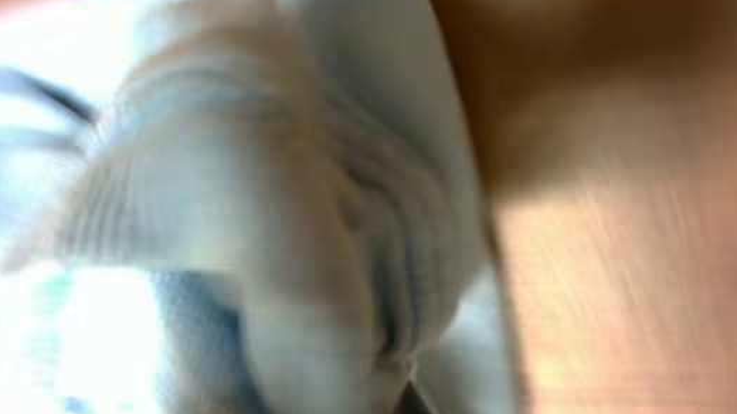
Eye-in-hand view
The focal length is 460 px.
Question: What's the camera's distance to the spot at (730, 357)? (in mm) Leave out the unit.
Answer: 102

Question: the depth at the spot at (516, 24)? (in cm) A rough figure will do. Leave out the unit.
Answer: 8

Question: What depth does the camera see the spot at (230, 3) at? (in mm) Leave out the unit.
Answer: 94

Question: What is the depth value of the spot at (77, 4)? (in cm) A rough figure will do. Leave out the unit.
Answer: 11

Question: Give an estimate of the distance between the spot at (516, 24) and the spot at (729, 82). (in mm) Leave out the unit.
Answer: 35

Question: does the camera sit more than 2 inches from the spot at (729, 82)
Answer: yes

